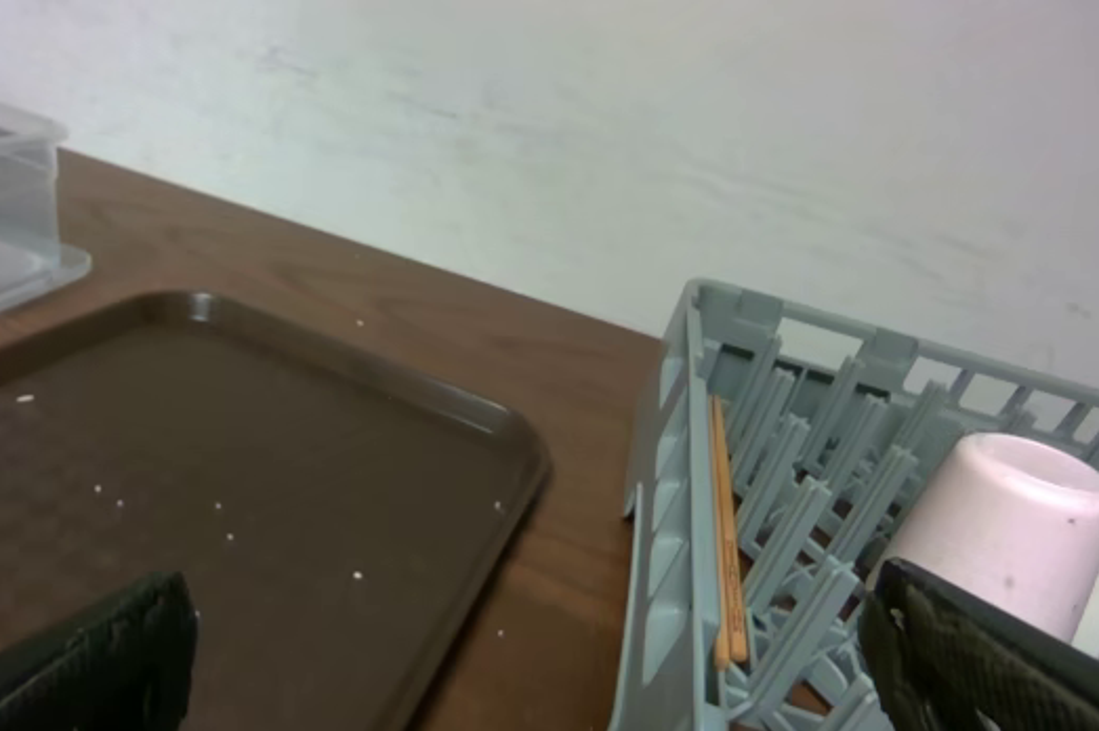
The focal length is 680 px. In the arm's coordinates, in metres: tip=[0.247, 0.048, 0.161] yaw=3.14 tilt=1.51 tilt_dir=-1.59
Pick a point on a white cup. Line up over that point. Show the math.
White cup: pixel (1015, 513)
Spot straight below the gripper: below the picture
Gap right in the picture ≈ 0.202 m
Gap up in the picture ≈ 0.133 m
Picture right, in the arm's axes = (cos(yaw), sin(yaw)) = (cos(3.14), sin(3.14)) = (-1.000, 0.002)
Picture up, in the arm's axes = (-sin(yaw), cos(yaw)) = (-0.002, -1.000)
Move = gap right · picture right + gap up · picture up = 0.202 · (-1.000, 0.002) + 0.133 · (-0.002, -1.000) = (-0.202, -0.133) m
Target = tip + move = (0.247, 0.048) + (-0.202, -0.133) = (0.045, -0.085) m
Distance to move = √((-0.202)² + (-0.133)²) = 0.242 m
Lined up already (within 0.02 m)? 0.242 ≥ 0.02, so no
